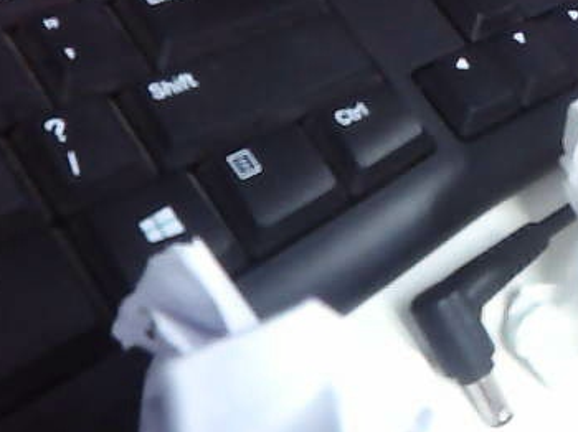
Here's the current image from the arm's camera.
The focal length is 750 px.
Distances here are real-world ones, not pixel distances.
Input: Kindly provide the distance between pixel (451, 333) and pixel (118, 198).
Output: 63 mm
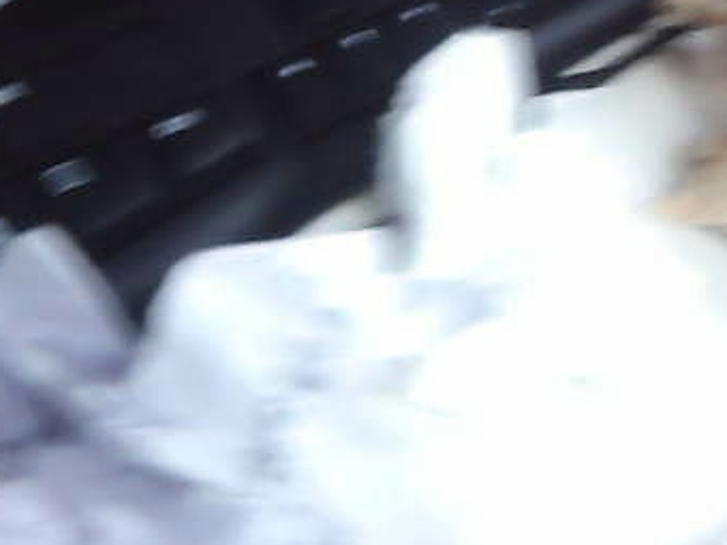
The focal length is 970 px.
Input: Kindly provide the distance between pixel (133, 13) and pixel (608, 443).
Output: 132 mm
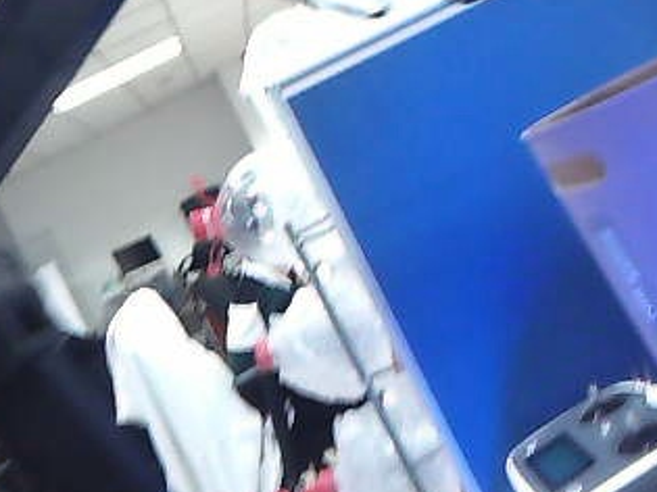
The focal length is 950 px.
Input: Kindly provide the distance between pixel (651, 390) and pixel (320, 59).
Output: 407 mm
